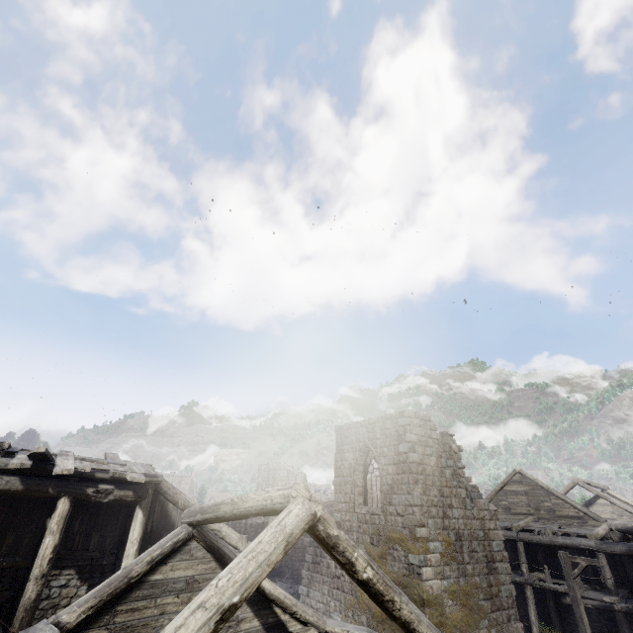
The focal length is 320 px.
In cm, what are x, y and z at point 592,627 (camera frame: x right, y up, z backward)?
(1554, -1749, -1780)

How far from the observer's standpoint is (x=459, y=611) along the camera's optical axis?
41.2 feet

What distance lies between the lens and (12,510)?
10.4 meters

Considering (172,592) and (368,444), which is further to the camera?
(368,444)

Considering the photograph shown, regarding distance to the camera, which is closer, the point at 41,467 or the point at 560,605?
the point at 41,467

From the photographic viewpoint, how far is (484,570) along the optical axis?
14.1 metres

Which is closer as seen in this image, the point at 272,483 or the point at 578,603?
the point at 578,603

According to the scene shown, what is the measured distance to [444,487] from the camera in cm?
1483

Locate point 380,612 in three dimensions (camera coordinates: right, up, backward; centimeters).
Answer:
(268, -1246, -1331)

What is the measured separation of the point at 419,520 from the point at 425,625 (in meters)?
8.50

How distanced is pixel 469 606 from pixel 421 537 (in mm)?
3343

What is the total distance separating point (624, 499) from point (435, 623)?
1130 inches

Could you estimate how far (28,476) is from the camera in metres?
9.45

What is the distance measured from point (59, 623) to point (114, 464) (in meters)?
6.05

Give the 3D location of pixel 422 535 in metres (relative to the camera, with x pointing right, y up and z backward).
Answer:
(4.37, -9.01, -13.02)

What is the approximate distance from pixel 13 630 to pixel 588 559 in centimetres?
1959

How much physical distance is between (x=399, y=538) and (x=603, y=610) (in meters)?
14.8

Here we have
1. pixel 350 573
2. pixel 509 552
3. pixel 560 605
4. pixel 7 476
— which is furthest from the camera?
pixel 509 552

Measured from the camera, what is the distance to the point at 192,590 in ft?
24.4

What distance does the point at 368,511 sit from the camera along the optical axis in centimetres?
1550

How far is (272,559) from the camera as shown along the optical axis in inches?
165

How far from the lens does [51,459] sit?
971 centimetres

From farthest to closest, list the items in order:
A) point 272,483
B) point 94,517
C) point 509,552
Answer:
point 272,483 > point 509,552 > point 94,517
